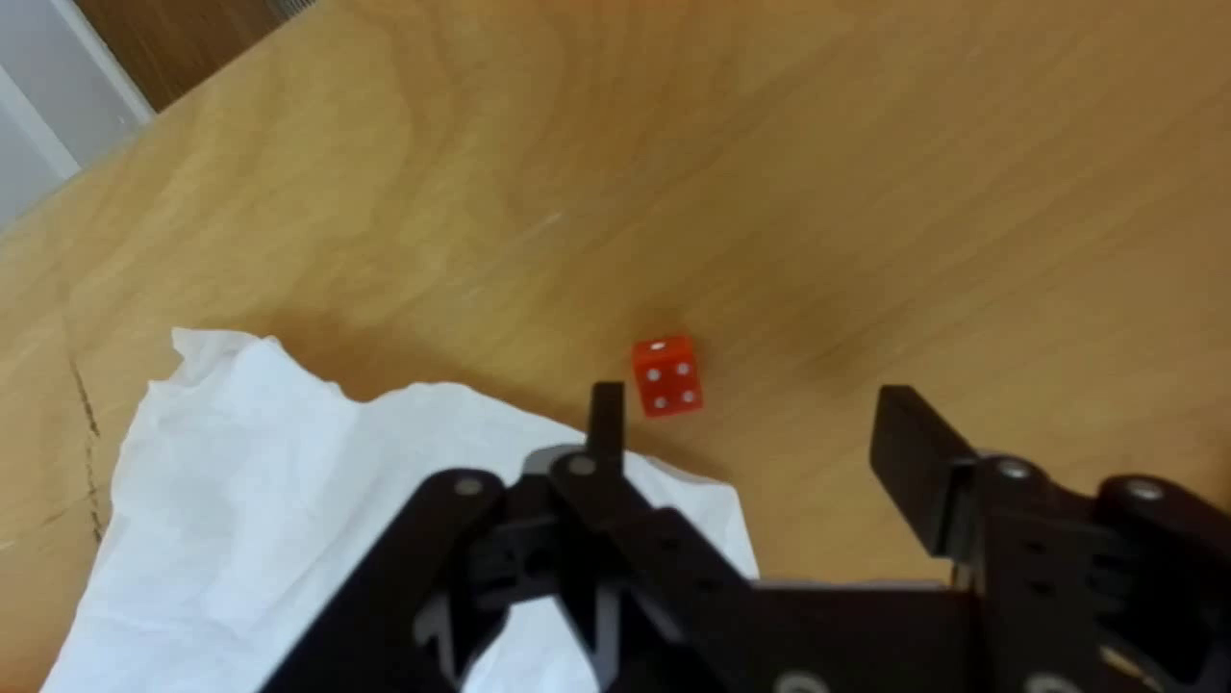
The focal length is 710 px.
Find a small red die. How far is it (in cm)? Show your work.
Position in the image: (665, 359)
Endpoints: (660, 339), (674, 413)
Apparent span = √((674 - 660)² + (413 - 339)²) = 75 px
True span ≈ 1.8 cm
Distance = focal length × true span / apparent span = 710 × 1.8 / 75 = 17.0 cm
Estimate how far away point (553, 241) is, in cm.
17.3
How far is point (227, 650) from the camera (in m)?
0.205
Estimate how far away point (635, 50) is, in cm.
15.9
